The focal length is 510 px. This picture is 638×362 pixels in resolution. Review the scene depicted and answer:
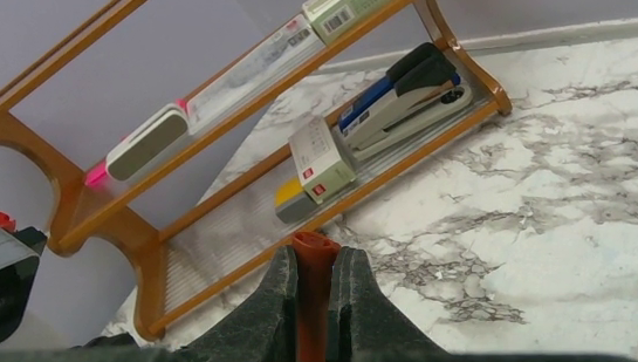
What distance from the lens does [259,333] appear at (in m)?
0.084

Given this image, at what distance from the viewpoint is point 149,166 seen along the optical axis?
56.3 cm

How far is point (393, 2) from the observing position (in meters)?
0.480

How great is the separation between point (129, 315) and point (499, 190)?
1.696ft

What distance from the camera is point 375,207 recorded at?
21.73 inches

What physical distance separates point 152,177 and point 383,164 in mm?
248

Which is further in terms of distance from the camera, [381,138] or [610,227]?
[381,138]

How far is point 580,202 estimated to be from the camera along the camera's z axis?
1.341ft

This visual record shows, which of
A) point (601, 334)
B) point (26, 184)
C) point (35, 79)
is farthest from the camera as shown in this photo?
point (26, 184)

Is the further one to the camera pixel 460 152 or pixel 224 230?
pixel 224 230

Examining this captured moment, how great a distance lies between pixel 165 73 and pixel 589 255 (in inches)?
25.37

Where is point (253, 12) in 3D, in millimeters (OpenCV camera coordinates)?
(-110, -285, 876)

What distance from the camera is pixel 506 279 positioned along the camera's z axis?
15.84 inches

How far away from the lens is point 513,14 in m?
0.603

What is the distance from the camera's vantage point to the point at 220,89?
59.1 cm

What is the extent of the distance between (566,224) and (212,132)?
339 millimetres

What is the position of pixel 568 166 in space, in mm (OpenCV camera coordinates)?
(222, -12, 439)

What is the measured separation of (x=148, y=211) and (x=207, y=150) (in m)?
0.131

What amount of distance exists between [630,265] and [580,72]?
0.238 meters

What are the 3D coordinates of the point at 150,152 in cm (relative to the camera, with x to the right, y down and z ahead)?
(-18.4, -3.0, 56.9)

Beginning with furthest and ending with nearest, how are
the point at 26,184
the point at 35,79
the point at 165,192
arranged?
the point at 165,192 > the point at 26,184 > the point at 35,79

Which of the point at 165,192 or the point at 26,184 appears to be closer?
the point at 26,184

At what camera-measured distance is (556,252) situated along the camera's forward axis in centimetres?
39.2
